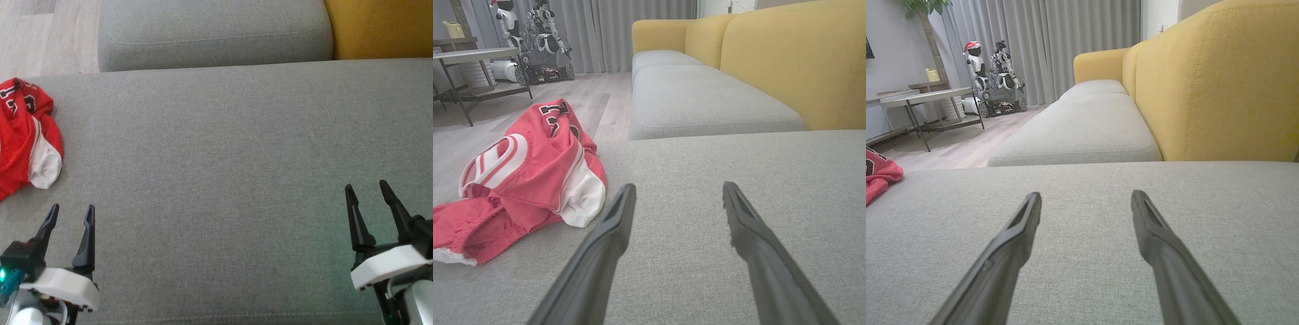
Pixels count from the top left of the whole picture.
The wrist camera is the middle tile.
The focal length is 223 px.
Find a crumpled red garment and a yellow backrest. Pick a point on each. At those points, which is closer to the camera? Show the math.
Crumpled red garment: pixel (528, 174), depth ≈ 21.9 cm
Yellow backrest: pixel (833, 65), depth ≈ 64.3 cm
Comparison: 21.9 < 64.3
Closer to the camera: crumpled red garment
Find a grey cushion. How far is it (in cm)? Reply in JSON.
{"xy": [819, 211], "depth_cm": 26.8}
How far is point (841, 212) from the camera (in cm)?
26.6
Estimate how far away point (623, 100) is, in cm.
210.2
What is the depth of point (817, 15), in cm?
71.1
